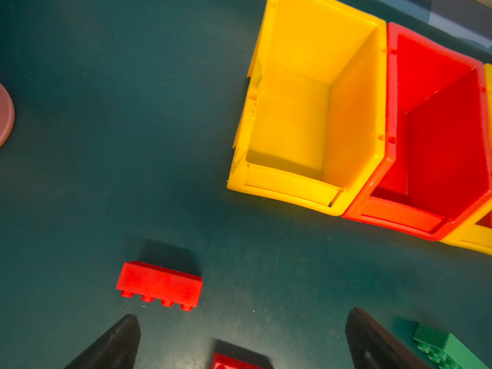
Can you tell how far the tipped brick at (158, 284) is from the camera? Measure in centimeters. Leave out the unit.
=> 16.7
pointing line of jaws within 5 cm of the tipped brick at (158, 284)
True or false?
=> false
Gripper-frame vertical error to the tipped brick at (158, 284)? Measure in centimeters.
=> down 5.0
